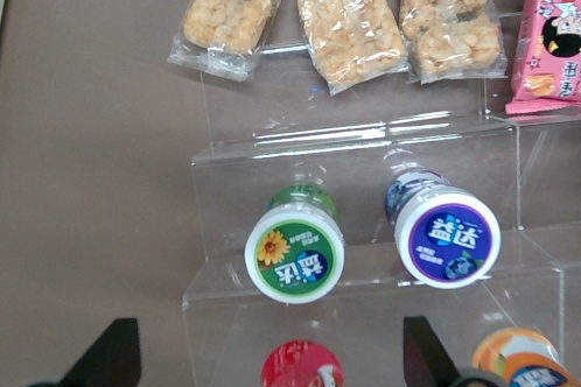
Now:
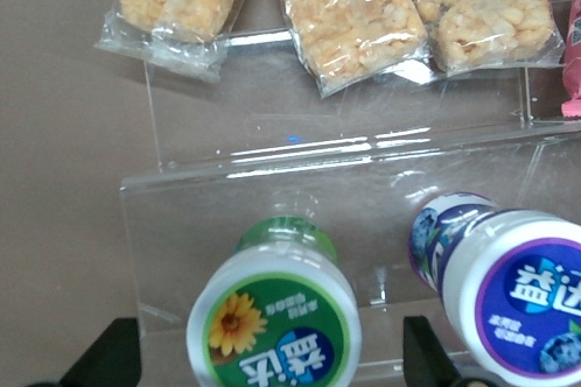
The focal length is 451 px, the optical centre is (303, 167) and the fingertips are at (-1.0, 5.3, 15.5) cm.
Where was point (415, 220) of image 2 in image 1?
[389, 188]
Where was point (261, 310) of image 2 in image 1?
[287, 240]
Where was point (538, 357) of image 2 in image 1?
[444, 270]
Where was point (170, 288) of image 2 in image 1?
[224, 230]
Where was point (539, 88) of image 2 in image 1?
[499, 86]
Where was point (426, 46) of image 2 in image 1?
[406, 61]
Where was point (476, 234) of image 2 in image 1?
[413, 200]
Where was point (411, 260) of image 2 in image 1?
[385, 214]
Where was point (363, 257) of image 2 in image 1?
[354, 211]
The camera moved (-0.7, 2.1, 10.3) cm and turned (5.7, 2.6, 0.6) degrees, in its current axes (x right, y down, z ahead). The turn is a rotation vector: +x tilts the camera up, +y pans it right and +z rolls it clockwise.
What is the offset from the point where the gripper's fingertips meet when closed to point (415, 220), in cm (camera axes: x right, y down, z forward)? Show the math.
In image 1: (389, 188)
Lens distortion: small
Corrected for the turn = (389, 188) rotated by (-5.7, -2.6, -0.6) degrees = (369, 232)
Shift in x = 369 − 415 = -46 px
Pixels from centre = 369 − 303 = 66 px
Depth = (focal length × move right − pixels from centre × move ahead) ÷ shift = (451 × (-0.7) − 66 × 10.3) ÷ (-46) = (-315.7 − 679.8) ÷ (-46) = -995.5 ÷ (-46) = 21.6 cm
Right of the camera = (x − centre x) × depth ÷ focal length = (415 − 303) × 21.6 ÷ 451 = 5.4 cm
Down from the camera = (y − centre y) × depth ÷ focal length = (220 − 167) × 21.6 ÷ 451 = 2.5 cm
Offset = (right, down, depth) − fingertips = (5.4, 2.5, 21.6) − (-1.0, 5.3, 15.5) = (6.4, -2.8, 6.1) cm
If I closed now, would that point be between the fingertips? no
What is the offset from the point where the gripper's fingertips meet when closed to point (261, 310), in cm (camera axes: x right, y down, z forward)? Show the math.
In image 1: (287, 240)
Lens distortion: small, but the parallax is too slight for a reliable depth
Depth by eye ≈ 13.9 cm
Right of the camera = (x − centre x) × depth ÷ focal length = (261 − 303) × 13.9 ÷ 451 = -1.3 cm
Down from the camera = (y − centre y) × depth ÷ focal length = (310 − 167) × 13.9 ÷ 451 = 4.4 cm
Offset = (right, down, depth) − fingertips = (-1.3, 4.4, 13.9) − (-1.0, 5.3, 15.5) = (-0.3, -0.9, -1.6) cm
If I closed now, would that point be between the fingertips? maybe
